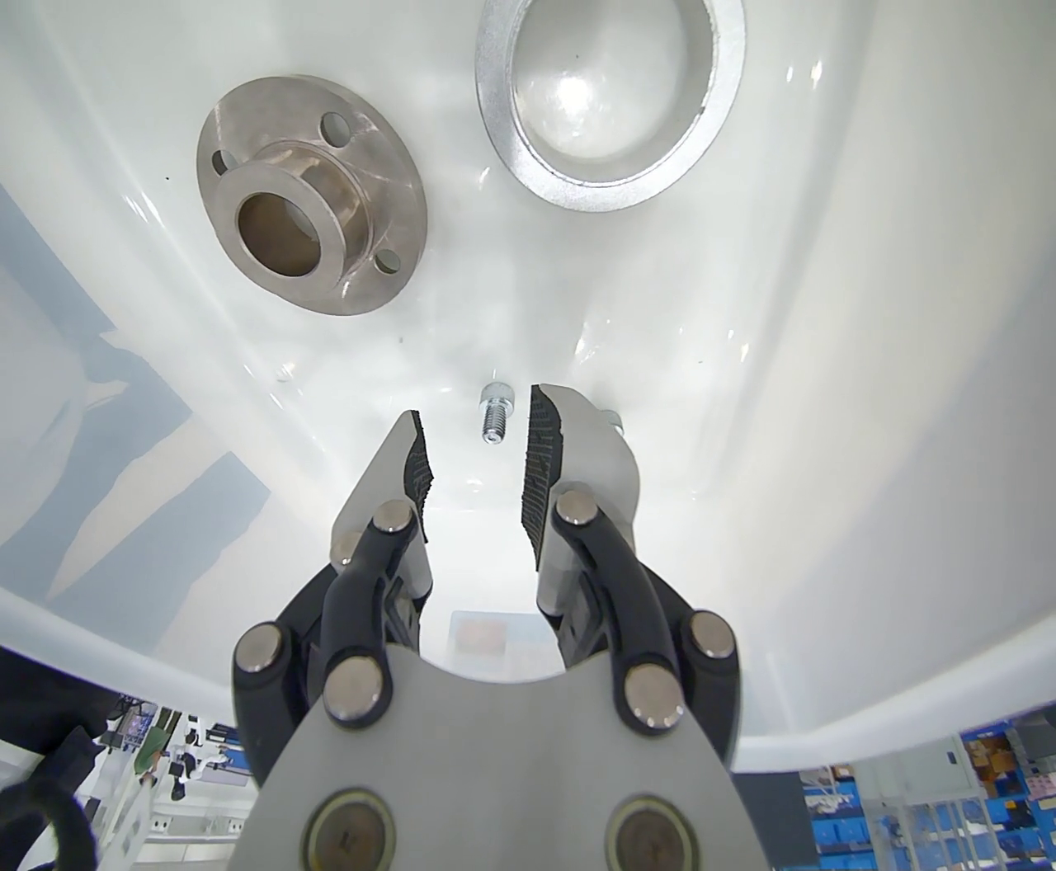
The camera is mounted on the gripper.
- gripper aperture needed for the flange seen at [313, 198] in meters? Leave out the unit.
= 0.046
